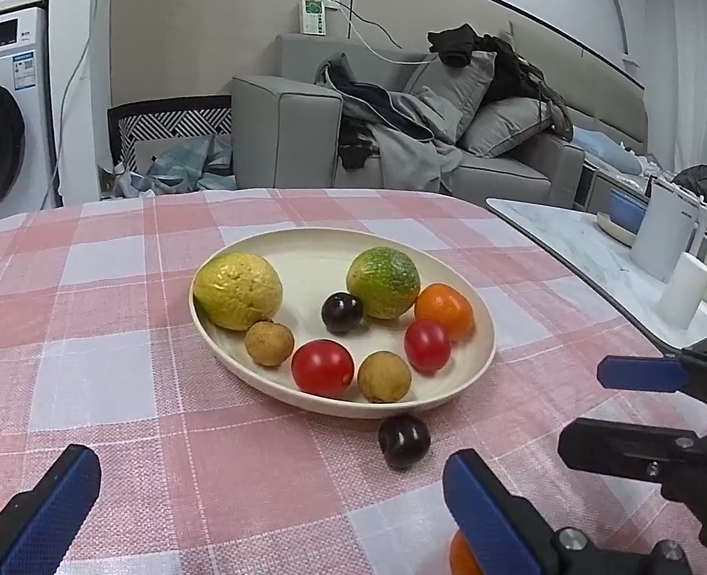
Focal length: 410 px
what depth is the point at (x=249, y=265) at
Measure in m. Answer in a sentence.
Answer: The point at (x=249, y=265) sits about 0.226 meters away.
Work out whether the point at (x=134, y=46) or the point at (x=375, y=420) is the more distant one. Tell me briefly.
Answer: the point at (x=134, y=46)
Estimate depth: the point at (x=204, y=318). Measure in m. Answer in a sentence.
Answer: Its depth is about 0.227 meters.
What's the distance from my viewpoint to the point at (x=111, y=551)? Measure in m. Tell me briefly.
Answer: Roughly 0.115 meters.
What's the length of the vector from the point at (x=395, y=174) to the point at (x=111, y=551)? Measure in m. Answer in a sentence.
Answer: The distance is about 1.195 meters.
For my depth test, please say which of the point at (x=395, y=174) and the point at (x=554, y=223) is the farther object. Answer in a sentence.
Answer: The point at (x=395, y=174) is the more distant one.
Let me check the distance from the point at (x=375, y=420) to the point at (x=249, y=265). Measure in m. Tell me briefly.
Answer: Estimated: 0.109 meters.
Find the real distance, not the image one, between the point at (x=554, y=223) and the point at (x=204, y=318). Measure in m. Tell me briefly.
Answer: ~0.951 meters
